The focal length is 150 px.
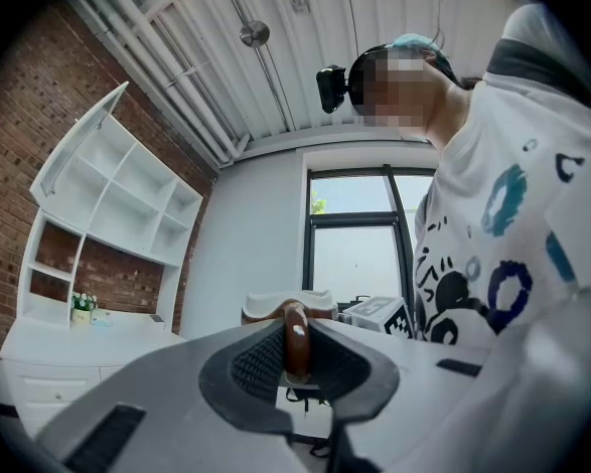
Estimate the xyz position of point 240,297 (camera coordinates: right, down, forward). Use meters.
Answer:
(-0.455, 0.498, 1.145)

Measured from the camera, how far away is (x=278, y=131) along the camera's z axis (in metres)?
1.697

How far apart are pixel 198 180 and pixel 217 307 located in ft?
4.640

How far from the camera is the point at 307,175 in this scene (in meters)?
1.781

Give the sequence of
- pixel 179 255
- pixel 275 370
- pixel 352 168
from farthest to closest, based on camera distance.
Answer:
1. pixel 352 168
2. pixel 179 255
3. pixel 275 370

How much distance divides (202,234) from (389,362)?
1811 mm

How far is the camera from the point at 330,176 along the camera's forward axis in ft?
5.778

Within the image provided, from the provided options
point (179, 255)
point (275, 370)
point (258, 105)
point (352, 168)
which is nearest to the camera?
point (275, 370)

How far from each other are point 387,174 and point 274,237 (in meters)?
1.477

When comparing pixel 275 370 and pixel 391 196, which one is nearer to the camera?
pixel 275 370

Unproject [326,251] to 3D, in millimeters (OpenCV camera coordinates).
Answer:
(301, 140, 1440)

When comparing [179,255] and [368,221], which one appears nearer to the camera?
[179,255]

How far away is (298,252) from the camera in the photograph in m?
1.209

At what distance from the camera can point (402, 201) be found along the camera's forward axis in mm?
1439

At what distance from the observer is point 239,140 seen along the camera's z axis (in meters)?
1.736

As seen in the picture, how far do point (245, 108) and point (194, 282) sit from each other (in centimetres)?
195.9

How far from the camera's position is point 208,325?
1.114m

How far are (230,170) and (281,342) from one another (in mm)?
2194

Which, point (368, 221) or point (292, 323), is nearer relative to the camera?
point (292, 323)

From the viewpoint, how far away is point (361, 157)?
159.1 centimetres

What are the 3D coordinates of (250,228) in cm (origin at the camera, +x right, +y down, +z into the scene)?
(-42.2, -7.3, 138.0)

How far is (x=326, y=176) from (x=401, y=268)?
51.08 inches

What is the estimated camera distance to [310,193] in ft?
5.512
